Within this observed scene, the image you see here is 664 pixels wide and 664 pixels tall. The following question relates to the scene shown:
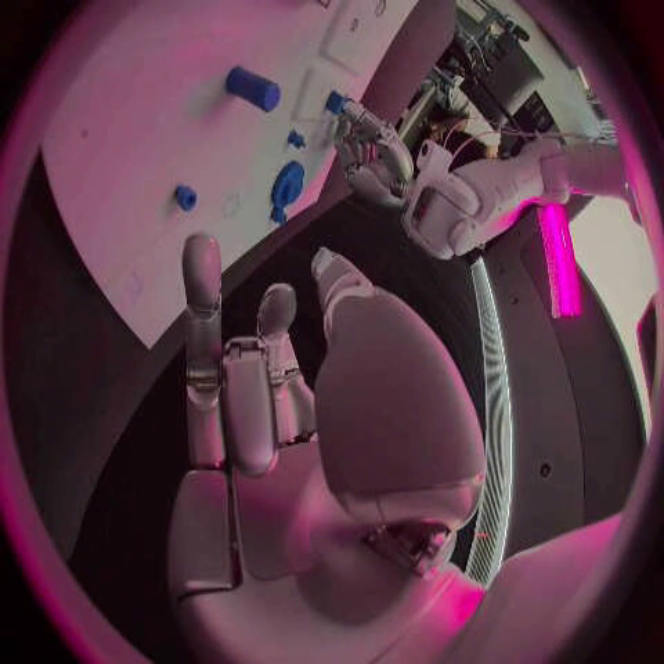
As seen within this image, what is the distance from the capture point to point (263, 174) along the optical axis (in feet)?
0.599

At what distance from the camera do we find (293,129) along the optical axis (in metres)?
0.167

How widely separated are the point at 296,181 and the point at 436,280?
1678 millimetres

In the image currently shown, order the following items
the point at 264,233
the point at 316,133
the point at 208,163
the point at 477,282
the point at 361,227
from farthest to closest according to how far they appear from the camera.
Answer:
the point at 477,282 > the point at 361,227 > the point at 264,233 > the point at 316,133 > the point at 208,163

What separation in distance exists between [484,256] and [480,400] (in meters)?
1.906

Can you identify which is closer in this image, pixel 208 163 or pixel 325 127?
pixel 208 163

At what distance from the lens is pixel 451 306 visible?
1470 mm

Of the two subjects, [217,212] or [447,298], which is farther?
[447,298]

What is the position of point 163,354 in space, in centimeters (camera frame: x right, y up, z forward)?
(-22.8, -2.6, 20.2)

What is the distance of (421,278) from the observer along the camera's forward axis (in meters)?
1.403

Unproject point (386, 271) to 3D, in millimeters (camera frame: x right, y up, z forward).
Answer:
(416, 336, 1232)

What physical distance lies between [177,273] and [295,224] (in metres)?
0.298

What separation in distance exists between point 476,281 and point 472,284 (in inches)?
4.97

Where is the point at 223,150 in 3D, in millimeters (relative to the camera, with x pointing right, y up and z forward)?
(-85, 119, 111)

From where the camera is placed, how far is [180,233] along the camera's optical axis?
125mm

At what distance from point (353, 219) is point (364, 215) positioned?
16.1 centimetres

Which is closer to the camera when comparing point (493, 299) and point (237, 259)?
point (237, 259)

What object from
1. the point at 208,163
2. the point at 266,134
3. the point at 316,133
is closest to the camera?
the point at 208,163

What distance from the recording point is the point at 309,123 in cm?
17.9

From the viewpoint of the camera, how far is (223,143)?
4.17 inches

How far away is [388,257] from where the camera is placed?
130.2 cm

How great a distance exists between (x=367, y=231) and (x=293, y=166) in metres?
1.242

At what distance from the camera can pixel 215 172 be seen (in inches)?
4.72
